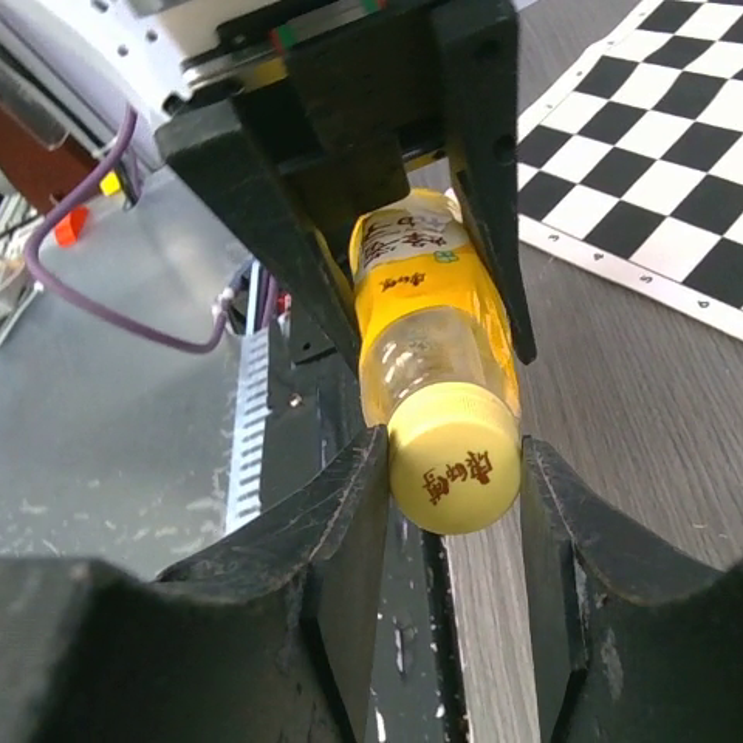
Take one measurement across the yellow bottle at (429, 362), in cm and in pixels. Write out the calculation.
Actual size ≈ 4.2 cm
Edge pixels: (360, 370), (510, 353)
Apparent size = √((510 − 360)² + (370 − 353)²) = 151 px
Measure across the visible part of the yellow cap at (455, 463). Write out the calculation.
Actual size ≈ 3.4 cm
Edge pixels: (453, 382), (457, 532)
Apparent size = √((457 − 453)² + (532 − 382)²) = 150 px
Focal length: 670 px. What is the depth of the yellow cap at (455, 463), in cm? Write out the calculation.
Distance from the camera = focal length × actual size / apparent size = 670 × 3.4 / 150 = 15.2 cm
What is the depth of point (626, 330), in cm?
35.8
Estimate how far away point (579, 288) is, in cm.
38.8
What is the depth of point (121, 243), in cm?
67.8
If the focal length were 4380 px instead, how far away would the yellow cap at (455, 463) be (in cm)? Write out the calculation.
Distance from the camera = focal length × actual size / apparent size = 4380 × 3.4 / 150 = 99.3 cm
